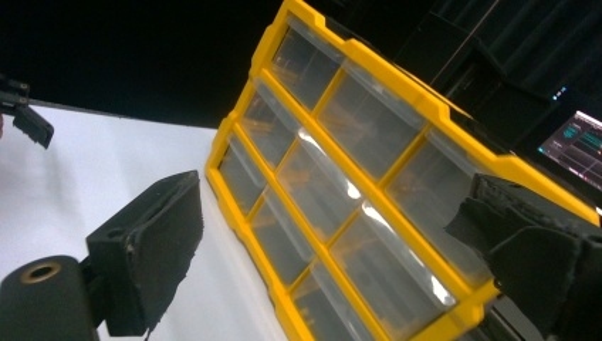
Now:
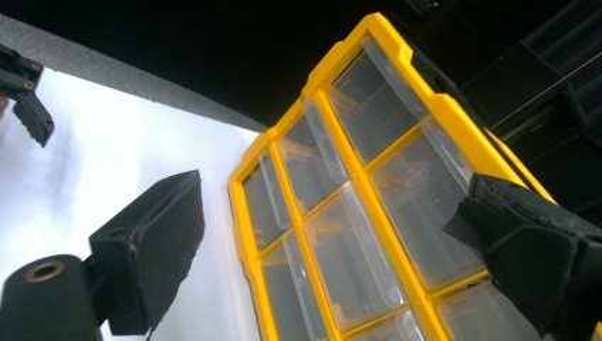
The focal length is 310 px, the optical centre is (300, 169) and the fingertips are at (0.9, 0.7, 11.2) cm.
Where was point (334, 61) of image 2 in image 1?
[269, 42]
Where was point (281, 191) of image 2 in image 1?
[252, 158]
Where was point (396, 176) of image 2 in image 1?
[341, 118]
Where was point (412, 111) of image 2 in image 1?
[334, 59]
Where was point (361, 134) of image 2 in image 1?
[304, 93]
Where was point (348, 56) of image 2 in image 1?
[279, 34]
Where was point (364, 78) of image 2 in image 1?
[297, 53]
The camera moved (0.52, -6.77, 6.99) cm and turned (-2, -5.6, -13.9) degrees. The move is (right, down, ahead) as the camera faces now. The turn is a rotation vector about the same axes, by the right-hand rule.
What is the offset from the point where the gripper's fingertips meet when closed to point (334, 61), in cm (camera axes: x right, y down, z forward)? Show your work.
Same point in image 1: (269, 42)
Lens distortion: small
Without the rotation = (269, 42) rotated by (2, 5.6, 13.9) degrees = (332, 29)
Disparity in y = 29 - 61 = -32 px
Pixels from centre = 29 - 169 = -140 px
Depth = (focal length * move down - pixels from centre * move ahead) / disparity = (310 * (-6.77) - (-140) * 6.99) / (-32) = (-2098.7 - (-978.6)) / (-32) = -1120.1 / (-32) = 35.0 cm
Right of the camera = (x - centre x) * depth / focal length = (334 - 300) * 35.0 / 310 = 3.8 cm
Down from the camera = (y - centre y) * depth / focal length = (61 - 169) * 35.0 / 310 = -12.2 cm
Offset = (right, down, depth) - fingertips = (3.8, -12.2, 35.0) - (0.9, 0.7, 11.2) = (2.9, -12.9, 23.8) cm
Between the fingers? no
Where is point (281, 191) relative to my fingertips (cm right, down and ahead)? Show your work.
Same point in image 1: (252, 158)
Lens distortion: small
Without the rotation = (252, 158) rotated by (2, 5.6, 13.9) degrees = (288, 140)
Disparity in y = 140 - 191 = -51 px
Pixels from centre = 140 - 169 = -29 px
Depth = (focal length * move down - pixels from centre * move ahead) / disparity = (310 * (-6.77) - (-29) * 6.99) / (-51) = (-2098.7 - (-202.71)) / (-51) = -1895.99 / (-51) = 37.2 cm
Right of the camera ≈ -2.2 cm
Down from the camera ≈ 2.5 cm
Offset = (right, down, depth) - fingertips = (-2.2, 2.5, 37.2) - (0.9, 0.7, 11.2) = (-3.1, 1.8, 26.0) cm
Between the fingers? no
